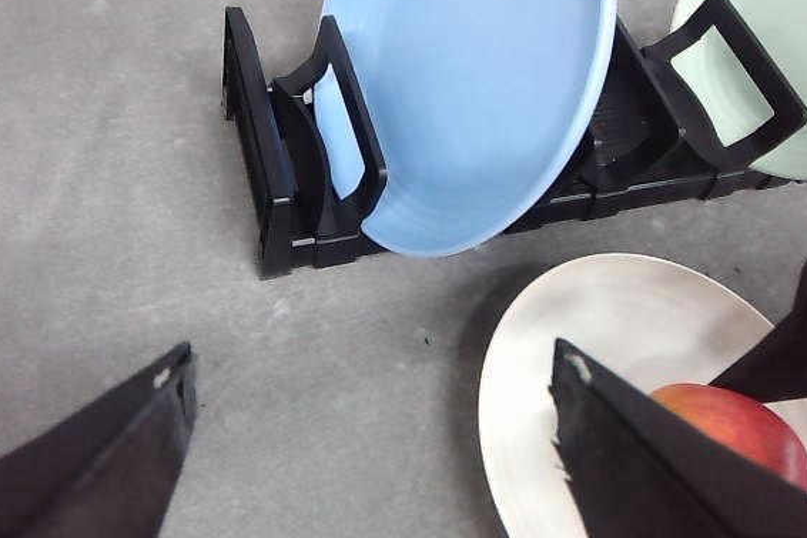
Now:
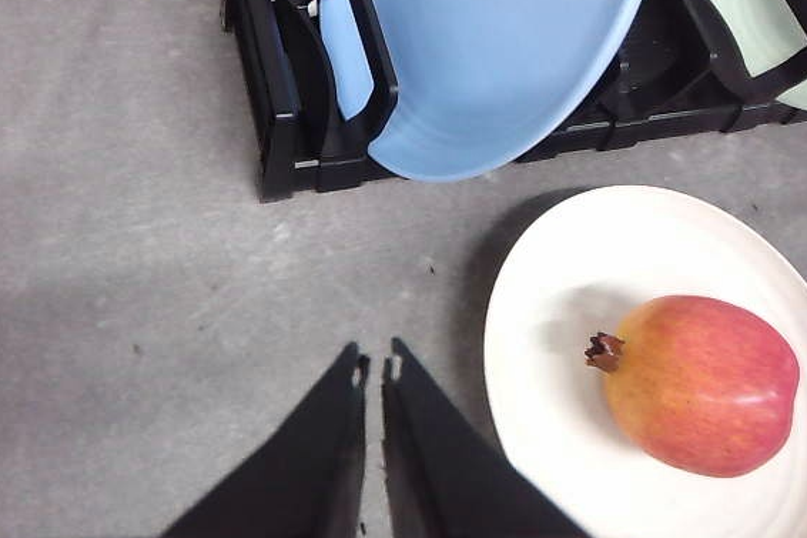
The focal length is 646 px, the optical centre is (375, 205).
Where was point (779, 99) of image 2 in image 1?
[752, 166]
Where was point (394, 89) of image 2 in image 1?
[383, 171]
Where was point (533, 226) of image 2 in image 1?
[523, 294]
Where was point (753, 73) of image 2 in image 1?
[726, 142]
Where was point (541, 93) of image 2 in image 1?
[517, 173]
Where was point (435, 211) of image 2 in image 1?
[428, 283]
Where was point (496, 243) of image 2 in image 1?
[488, 312]
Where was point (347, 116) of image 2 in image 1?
[341, 196]
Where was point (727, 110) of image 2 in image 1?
[704, 178]
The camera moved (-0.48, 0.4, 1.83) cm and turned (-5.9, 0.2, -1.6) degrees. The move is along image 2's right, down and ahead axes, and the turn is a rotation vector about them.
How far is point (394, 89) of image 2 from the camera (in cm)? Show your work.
In image 1: (383, 171)
Lens distortion: small
Without the rotation = (383, 171) rotated by (5.9, -0.2, 1.6) degrees = (383, 104)
Parallax in y = 104 - 89 = 15 px
Pixels from centre = 104 - 205 = -101 px
Depth = (focal length * move down - pixels from centre * move ahead) / parallax = (646 * 0.4 - (-101) * 1.83) / 15 = (258.4 - (-184.83)) / 15 = 443.23 / 15 = 29.5 cm
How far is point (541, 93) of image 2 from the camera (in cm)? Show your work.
In image 1: (517, 173)
Lens distortion: small
Without the rotation = (517, 173) rotated by (5.9, -0.2, 1.6) degrees = (518, 110)
Parallax in x = 518 - 541 = -23 px
Pixels from centre = 518 - 375 = 143 px
Depth = (focal length * move right - pixels from centre * move ahead) / parallax = (646 * (-0.48) - 143 * 1.83) / (-23) = (-310.08 - 261.69) / (-23) = -571.77 / (-23) = 24.9 cm
